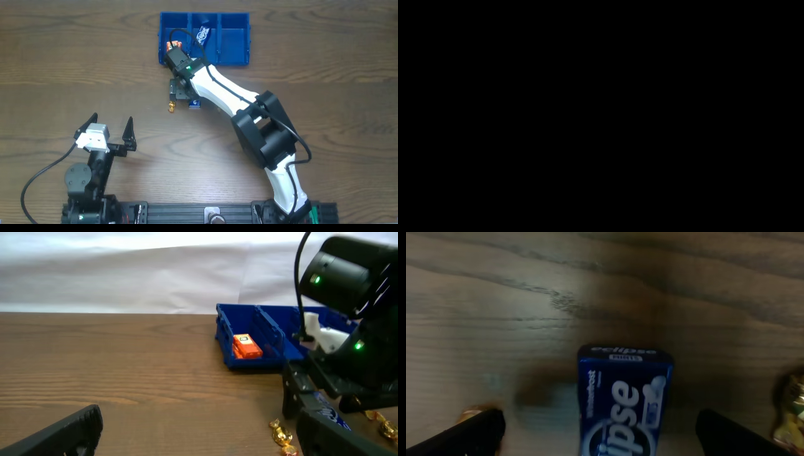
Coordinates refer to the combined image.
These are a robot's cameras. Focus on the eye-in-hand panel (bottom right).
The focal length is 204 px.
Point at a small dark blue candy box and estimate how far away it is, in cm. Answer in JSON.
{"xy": [623, 400], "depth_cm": 8.2}
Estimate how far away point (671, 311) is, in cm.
9.8
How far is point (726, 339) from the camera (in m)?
0.100
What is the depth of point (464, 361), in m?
0.109
